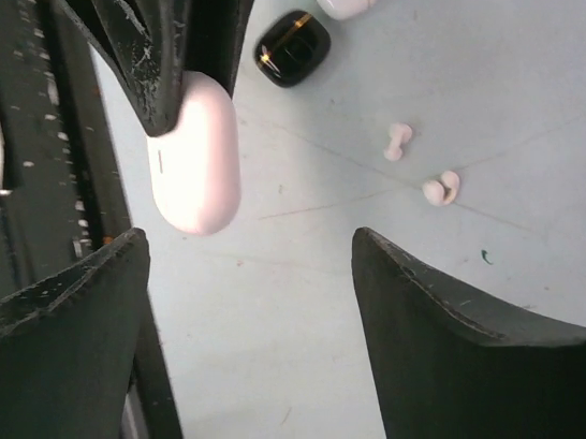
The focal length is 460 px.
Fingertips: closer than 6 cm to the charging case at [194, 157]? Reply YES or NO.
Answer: YES
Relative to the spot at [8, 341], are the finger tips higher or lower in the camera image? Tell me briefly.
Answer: In the camera image, the finger tips appear higher than the spot at [8, 341].
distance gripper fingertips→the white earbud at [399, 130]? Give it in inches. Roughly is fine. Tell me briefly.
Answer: Straight-line range from the fingertips to the white earbud at [399, 130]: 8 in.
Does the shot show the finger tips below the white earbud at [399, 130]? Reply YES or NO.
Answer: YES.
